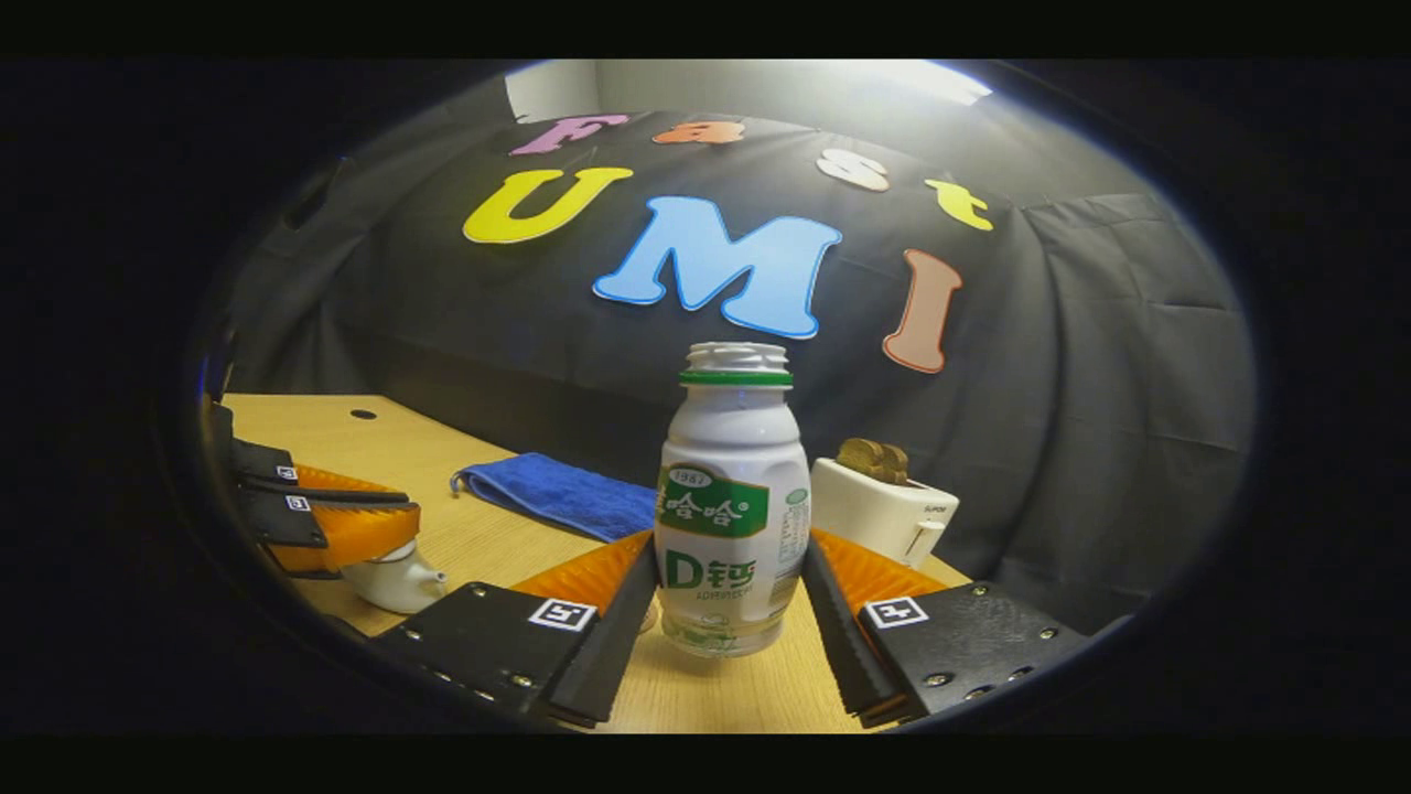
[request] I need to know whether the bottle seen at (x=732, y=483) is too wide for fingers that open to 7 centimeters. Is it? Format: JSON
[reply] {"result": false}
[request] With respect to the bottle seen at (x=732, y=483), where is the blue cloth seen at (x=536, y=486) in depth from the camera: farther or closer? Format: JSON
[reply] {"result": "farther"}
